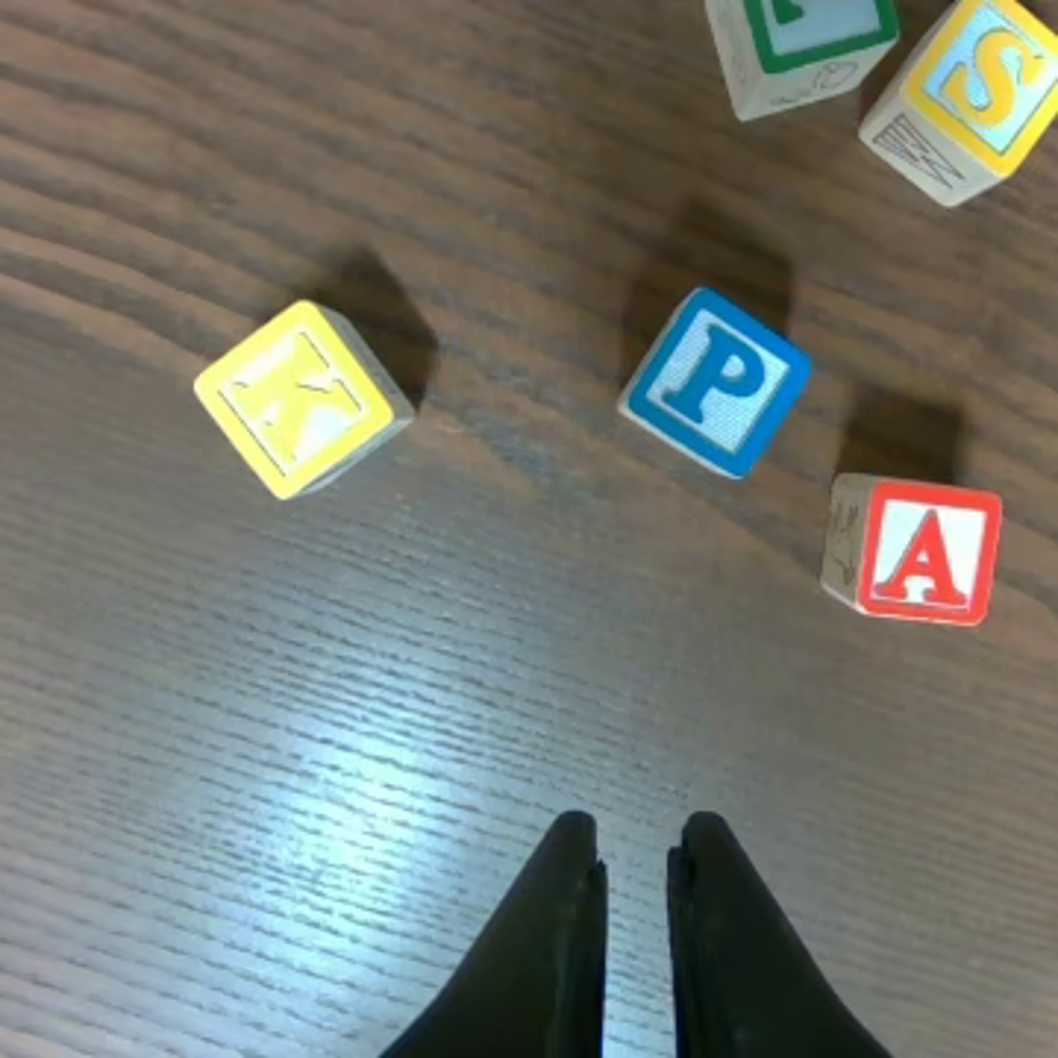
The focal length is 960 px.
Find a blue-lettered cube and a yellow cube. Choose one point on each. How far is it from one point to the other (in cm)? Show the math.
Blue-lettered cube: at (724, 371), depth ≈ 19.8 cm
Yellow cube: at (301, 395), depth ≈ 19.3 cm
Gap across the image ≈ 8.6 cm
Depth gap = 19.8 - 19.3 = 0.5 cm
Distance = √(gap across the image² + depth gap²) = √(8.6² + 0.5²) = 8.6 cm
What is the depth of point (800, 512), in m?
0.23
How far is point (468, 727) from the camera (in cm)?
23.4
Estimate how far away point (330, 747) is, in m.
0.23
